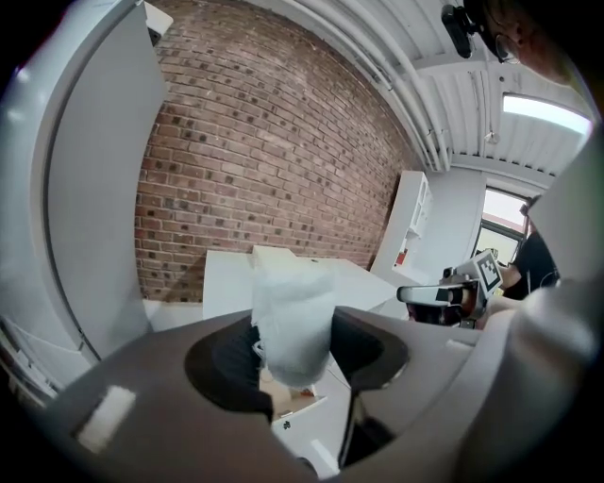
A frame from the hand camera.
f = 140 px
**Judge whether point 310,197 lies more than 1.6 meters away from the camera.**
nope

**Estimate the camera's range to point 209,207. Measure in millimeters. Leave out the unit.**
669

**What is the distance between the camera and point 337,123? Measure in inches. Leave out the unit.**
34.6

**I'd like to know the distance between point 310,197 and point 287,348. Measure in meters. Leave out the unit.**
0.973

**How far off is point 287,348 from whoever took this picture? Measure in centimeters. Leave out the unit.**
6.7

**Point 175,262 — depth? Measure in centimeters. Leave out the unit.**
64.5

